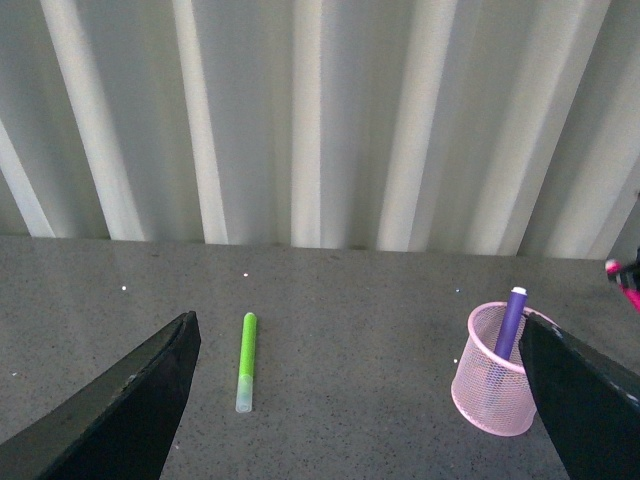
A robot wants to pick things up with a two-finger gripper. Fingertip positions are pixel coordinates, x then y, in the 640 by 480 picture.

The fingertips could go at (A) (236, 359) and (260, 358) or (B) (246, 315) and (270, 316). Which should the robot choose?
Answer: A

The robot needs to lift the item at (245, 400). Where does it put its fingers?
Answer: [[231, 359], [265, 358]]

